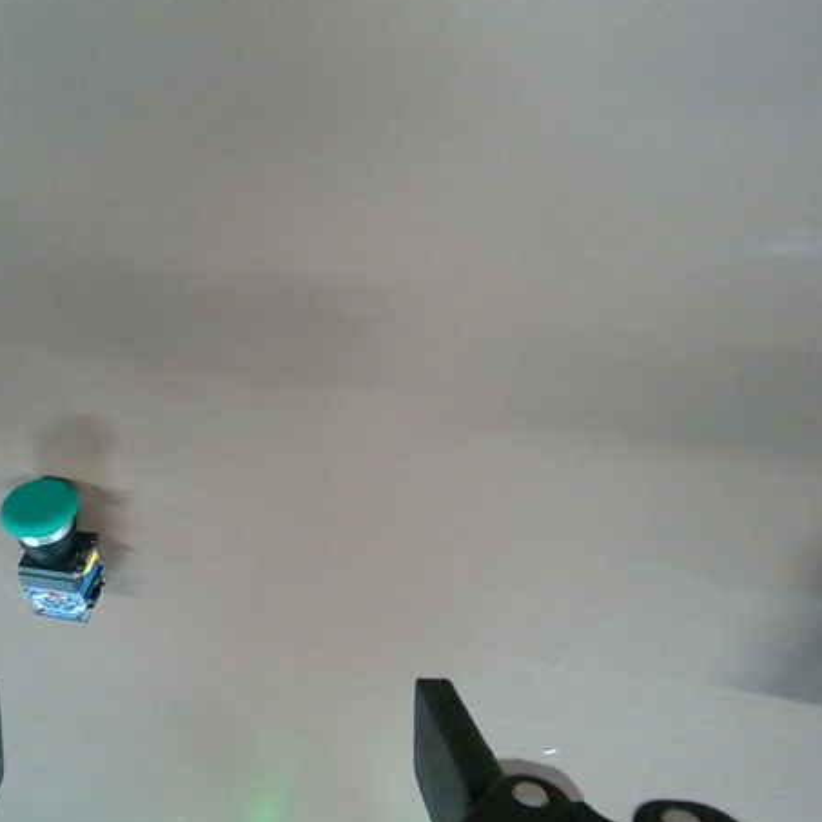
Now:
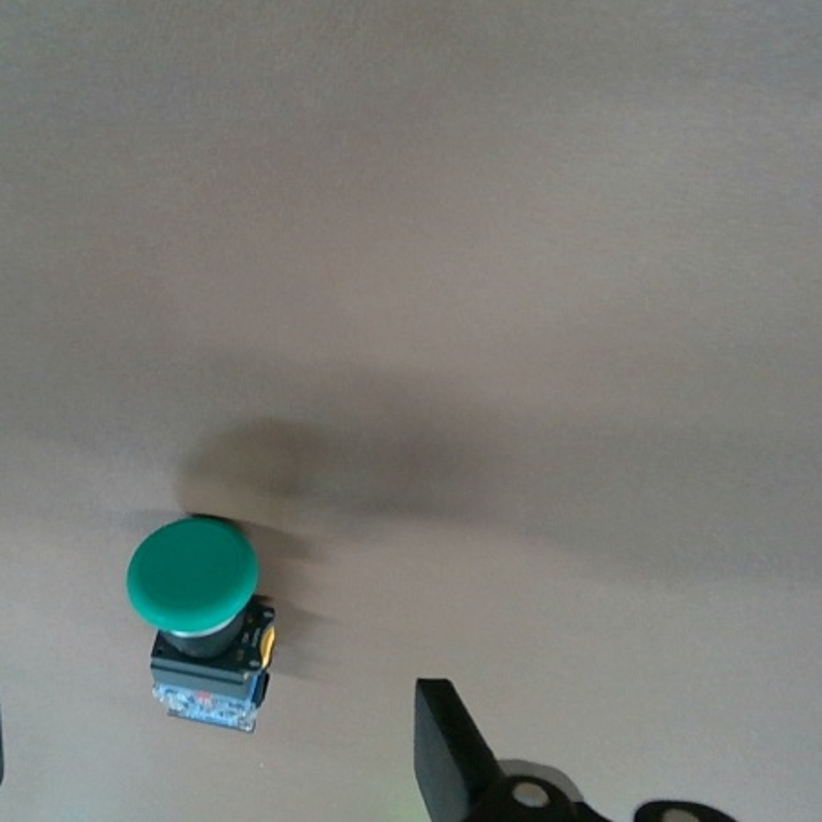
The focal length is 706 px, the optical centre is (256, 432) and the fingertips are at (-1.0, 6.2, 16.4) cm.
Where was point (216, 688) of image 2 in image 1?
[60, 587]
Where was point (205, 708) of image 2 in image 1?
[55, 604]
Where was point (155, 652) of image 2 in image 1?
[21, 563]
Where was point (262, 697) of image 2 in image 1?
[94, 596]
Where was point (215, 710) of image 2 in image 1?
[61, 605]
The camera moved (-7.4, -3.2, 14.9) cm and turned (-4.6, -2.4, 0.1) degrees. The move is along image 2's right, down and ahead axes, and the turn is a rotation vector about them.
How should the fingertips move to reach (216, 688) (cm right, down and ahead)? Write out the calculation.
In image 1: (60, 587)
Lens distortion: small
Without the rotation = (60, 587) rotated by (4.6, 2.4, -0.1) degrees = (94, 527)
Shift in y = 527 − 688 = -161 px
Pixels from centre = 527 − 432 = 95 px
Depth = (focal length × move down − pixels from centre × move ahead) ÷ shift = (706 × (-3.2) − 95 × 14.9) ÷ (-161) = (-2259.2 − 1415.5) ÷ (-161) = -3674.7 ÷ (-161) = 22.8 cm
Right of the camera = (x − centre x) × depth ÷ focal length = (216 − 256) × 22.8 ÷ 706 = -1.3 cm
Down from the camera = (y − centre y) × depth ÷ focal length = (688 − 432) × 22.8 ÷ 706 = 8.3 cm
Offset = (right, down, depth) − fingertips = (-1.3, 8.3, 22.8) − (-1.0, 6.2, 16.4) = (-0.3, 2.1, 6.4) cm
Between the fingers? no
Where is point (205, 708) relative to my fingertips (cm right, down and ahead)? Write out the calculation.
In image 1: (55, 604)
Lens distortion: small
Without the rotation = (55, 604) rotated by (4.6, 2.4, -0.1) degrees = (90, 544)
Shift in y = 544 − 708 = -164 px
Pixels from centre = 544 − 432 = 112 px
Depth = (focal length × move down − pixels from centre × move ahead) ÷ shift = (706 × (-3.2) − 112 × 14.9) ÷ (-164) = (-2259.2 − 1668.8) ÷ (-164) = -3928 ÷ (-164) = 24.0 cm
Right of the camera = (x − centre x) × depth ÷ focal length = (205 − 256) × 24.0 ÷ 706 = -1.7 cm
Down from the camera = (y − centre y) × depth ÷ focal length = (708 − 432) × 24.0 ÷ 706 = 9.4 cm
Offset = (right, down, depth) − fingertips = (-1.7, 9.4, 24.0) − (-1.0, 6.2, 16.4) = (-0.7, 3.2, 7.6) cm
Between the fingers? no
